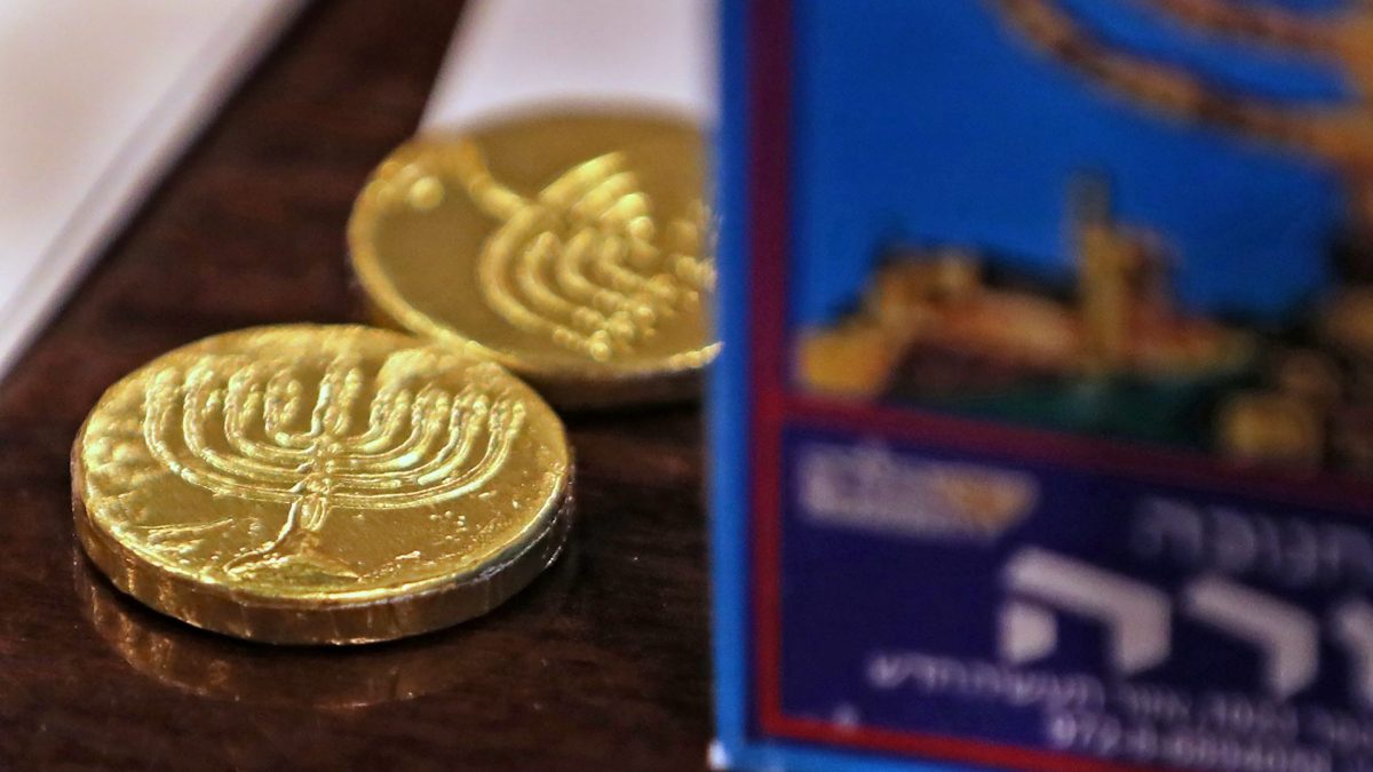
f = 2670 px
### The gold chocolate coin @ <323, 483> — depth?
20.5 cm

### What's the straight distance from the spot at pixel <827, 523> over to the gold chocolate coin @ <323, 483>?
5.1 cm

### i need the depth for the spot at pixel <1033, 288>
16.2 cm

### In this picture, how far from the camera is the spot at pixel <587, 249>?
25.0 cm

